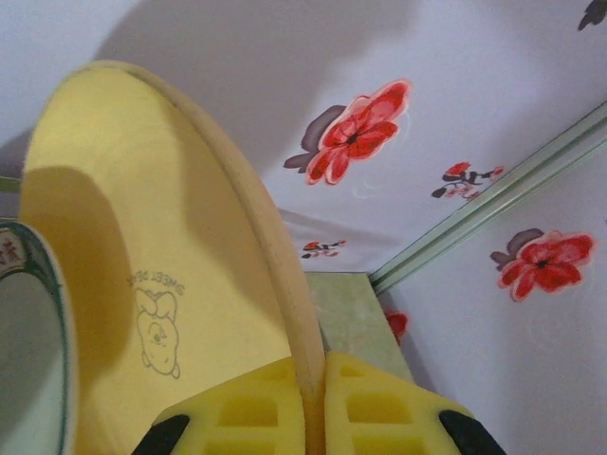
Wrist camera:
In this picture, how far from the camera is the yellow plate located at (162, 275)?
15.0 cm
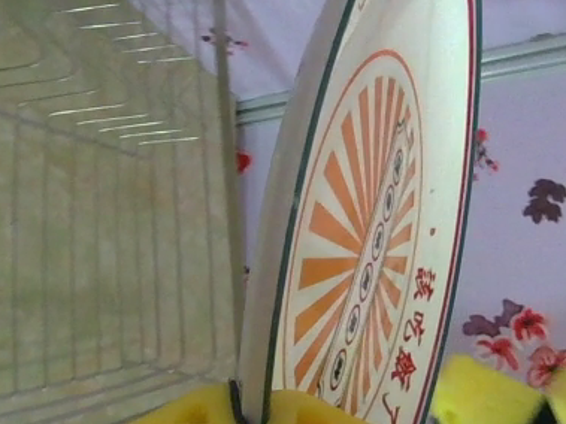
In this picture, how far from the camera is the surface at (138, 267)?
57.9 cm
